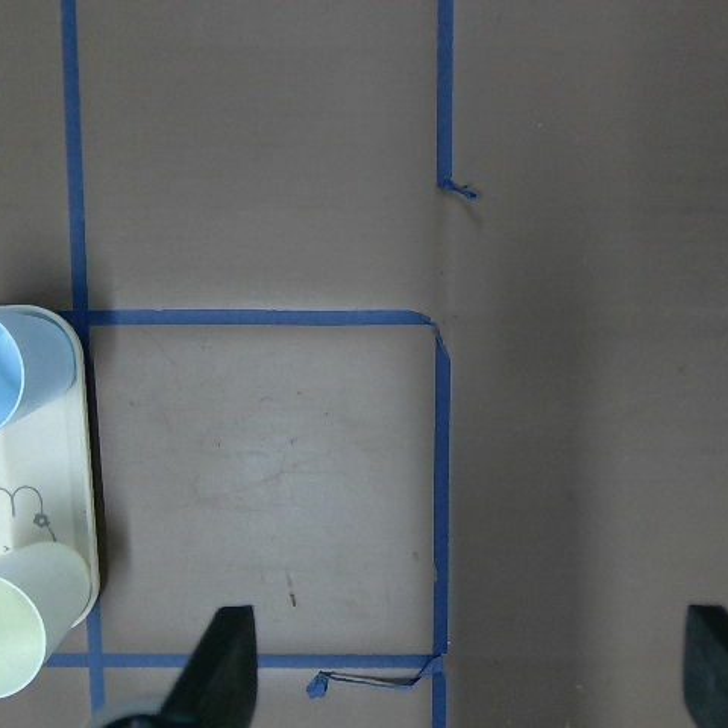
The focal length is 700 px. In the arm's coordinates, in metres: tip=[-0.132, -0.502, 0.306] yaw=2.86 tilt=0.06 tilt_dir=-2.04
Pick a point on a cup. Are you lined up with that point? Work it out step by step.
Cup: at (5, 610)
Where the gripper would land: (439, 428)
Error right in the picture ≈ -0.293 m
Error up in the picture ≈ -0.116 m
Picture right, in the arm's axes = (cos(yaw), sin(yaw)) = (cos(2.86), sin(2.86)) = (-0.961, 0.278)
Picture up, in the arm's axes = (-sin(yaw), cos(yaw)) = (-0.278, -0.961)
Move = error right × picture right + error up × picture up = -0.293 × (-0.961, 0.278) + (-0.116) × (-0.278, -0.961) = (0.314, 0.030) m
Target = tip + move = (-0.132, -0.502) + (0.314, 0.030) = (0.182, -0.472) m
Distance to move = √(0.314² + 0.030²) = 0.315 m
Lined up (within 0.02 m)? 0.315 ≥ 0.02, so no
